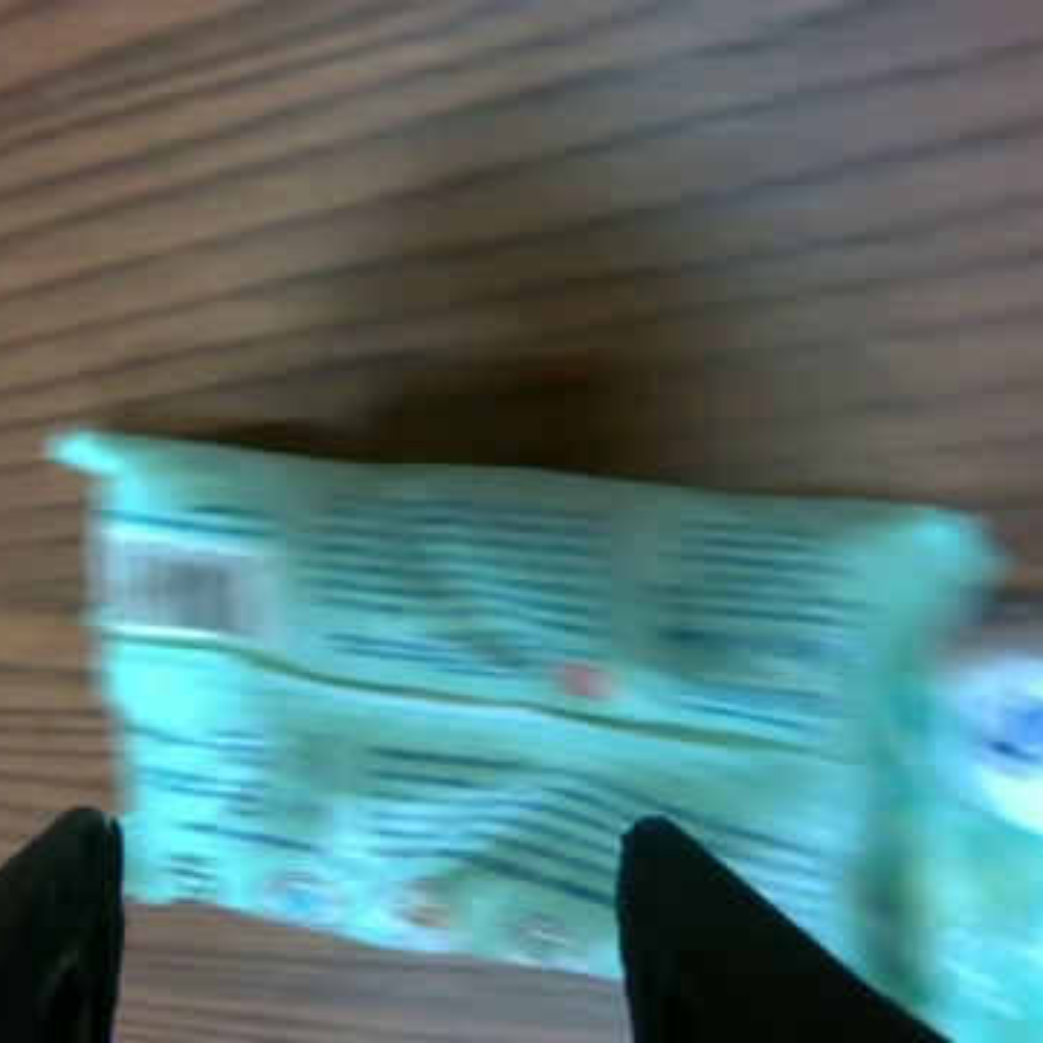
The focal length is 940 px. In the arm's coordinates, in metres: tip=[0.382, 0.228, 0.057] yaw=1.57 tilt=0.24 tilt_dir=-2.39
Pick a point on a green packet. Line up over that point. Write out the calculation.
Green packet: at (456, 664)
Where the gripper would land: (441, 693)
Gap right in the image: about 0.002 m
Gap up in the image: about 0.004 m
Image right, in the arm's axes = (cos(yaw), sin(yaw)) = (cos(1.57), sin(1.57)) = (0.001, 1.000)
Image up, in the arm's axes = (-sin(yaw), cos(yaw)) = (-1.000, 0.001)
Move = gap right * image right + gap up * image up = 0.002 * (0.001, 1.000) + 0.004 * (-1.000, 0.001) = (-0.004, 0.002) m
New position = tip + move = (0.382, 0.228) + (-0.004, 0.002) = (0.378, 0.230) m
Length of the move = sqrt((-0.004)^2 + 0.002^2) = 0.004 m
Already lined up (within 0.02 m)? 0.004 < 0.02, so yes
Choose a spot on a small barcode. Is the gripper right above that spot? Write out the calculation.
Small barcode: at (181, 589)
Where the gripper would land: (441, 693)
Gap right in the image: about -0.040 m
Gap up in the image: about 0.012 m
Image right, in the arm's axes = (cos(yaw), sin(yaw)) = (cos(1.57), sin(1.57)) = (0.001, 1.000)
Image up, in the arm's axes = (-sin(yaw), cos(yaw)) = (-1.000, 0.001)
Move = gap right * image right + gap up * image up = -0.040 * (0.001, 1.000) + 0.012 * (-1.000, 0.001) = (-0.012, -0.040) m
New position = tip + move = (0.382, 0.228) + (-0.012, -0.040) = (0.370, 0.188) m
Length of the move = sqrt((-0.012)^2 + (-0.040)^2) = 0.042 m
Lined up (within 0.02 m)? 0.042 >= 0.02, so no
